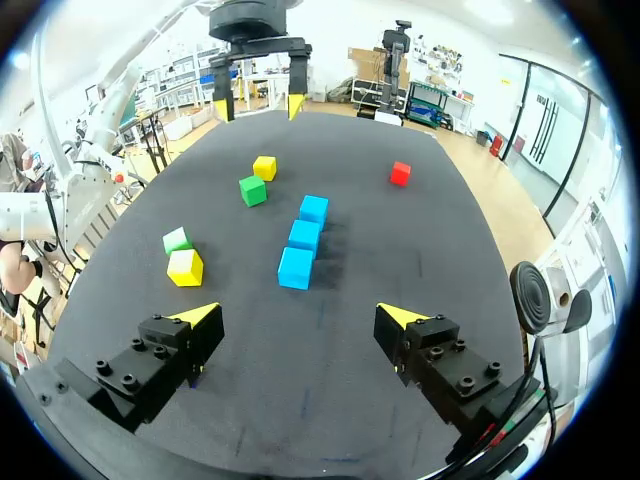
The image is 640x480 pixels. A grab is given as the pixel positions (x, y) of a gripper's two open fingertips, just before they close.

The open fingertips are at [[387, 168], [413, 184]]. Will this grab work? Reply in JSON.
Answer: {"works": true}

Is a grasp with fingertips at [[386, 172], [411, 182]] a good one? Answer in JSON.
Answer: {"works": true}

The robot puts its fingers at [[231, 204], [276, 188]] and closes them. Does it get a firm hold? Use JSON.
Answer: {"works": true}

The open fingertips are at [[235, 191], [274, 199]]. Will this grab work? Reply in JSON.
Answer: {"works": true}

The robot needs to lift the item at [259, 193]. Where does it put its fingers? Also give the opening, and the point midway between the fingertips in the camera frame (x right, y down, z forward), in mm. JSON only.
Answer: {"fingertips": [[237, 201], [269, 188]], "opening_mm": 53, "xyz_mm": [-77, -55, 302]}

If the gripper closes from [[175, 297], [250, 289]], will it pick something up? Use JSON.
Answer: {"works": false, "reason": "misses"}

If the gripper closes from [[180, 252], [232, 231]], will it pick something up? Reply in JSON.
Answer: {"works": false, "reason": "finger_hits_object"}

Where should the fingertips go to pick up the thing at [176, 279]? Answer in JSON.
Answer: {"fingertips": [[163, 276], [213, 250]]}

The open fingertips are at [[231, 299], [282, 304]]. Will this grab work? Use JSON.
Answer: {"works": false, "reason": "misses"}

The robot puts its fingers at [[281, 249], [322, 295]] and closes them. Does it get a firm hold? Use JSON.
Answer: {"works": true}

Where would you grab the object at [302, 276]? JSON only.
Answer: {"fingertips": [[272, 269], [321, 277]]}

